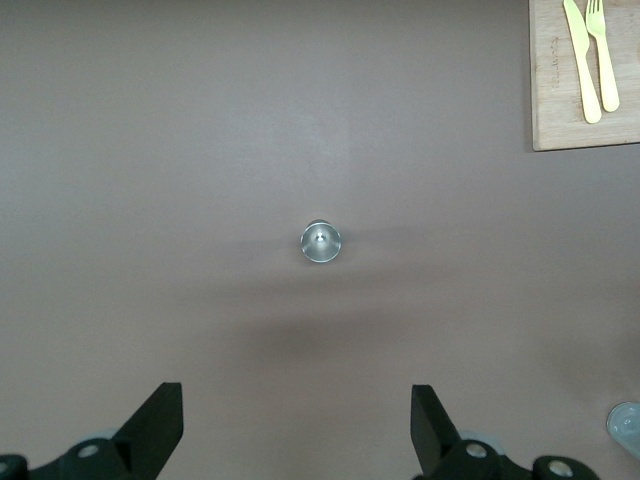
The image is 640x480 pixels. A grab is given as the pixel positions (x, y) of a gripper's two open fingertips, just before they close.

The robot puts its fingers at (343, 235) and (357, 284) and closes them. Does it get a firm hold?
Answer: No

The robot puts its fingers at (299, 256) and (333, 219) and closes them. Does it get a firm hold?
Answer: Yes

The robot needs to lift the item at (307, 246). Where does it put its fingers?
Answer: [[293, 246], [345, 236]]

